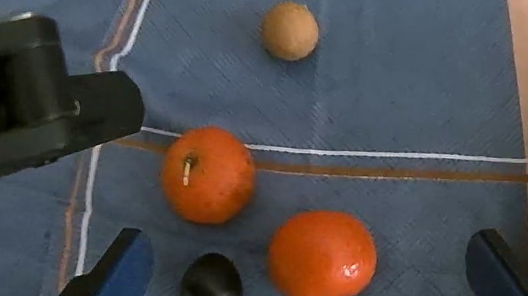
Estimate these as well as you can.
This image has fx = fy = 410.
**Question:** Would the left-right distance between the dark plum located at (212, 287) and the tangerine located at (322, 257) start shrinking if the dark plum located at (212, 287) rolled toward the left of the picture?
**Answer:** no

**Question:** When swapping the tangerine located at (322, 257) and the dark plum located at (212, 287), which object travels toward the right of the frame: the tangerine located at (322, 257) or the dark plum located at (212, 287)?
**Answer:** the dark plum

